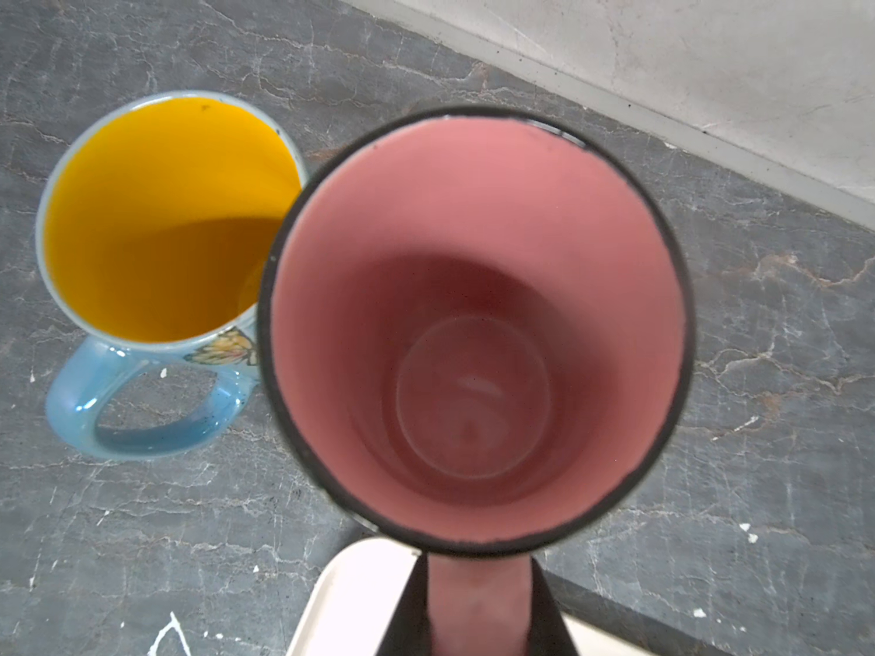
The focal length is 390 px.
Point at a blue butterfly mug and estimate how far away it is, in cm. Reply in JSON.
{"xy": [169, 193], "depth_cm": 15.6}
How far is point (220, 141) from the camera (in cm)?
14.5
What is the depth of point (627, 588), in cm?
22.2
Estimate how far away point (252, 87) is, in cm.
26.4
